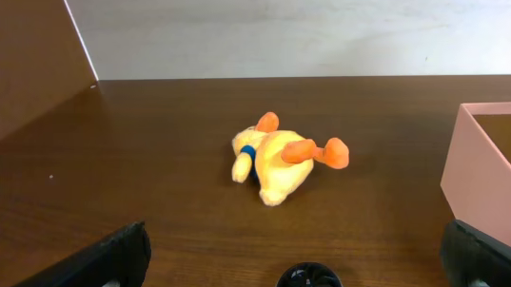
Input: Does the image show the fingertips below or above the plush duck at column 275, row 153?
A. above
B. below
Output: B.
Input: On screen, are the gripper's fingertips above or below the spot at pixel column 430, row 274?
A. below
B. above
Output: B.
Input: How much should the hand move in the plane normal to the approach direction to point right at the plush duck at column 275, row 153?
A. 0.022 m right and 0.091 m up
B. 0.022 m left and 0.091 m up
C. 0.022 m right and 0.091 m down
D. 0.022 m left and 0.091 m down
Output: D.
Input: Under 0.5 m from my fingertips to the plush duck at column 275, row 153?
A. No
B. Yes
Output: B.
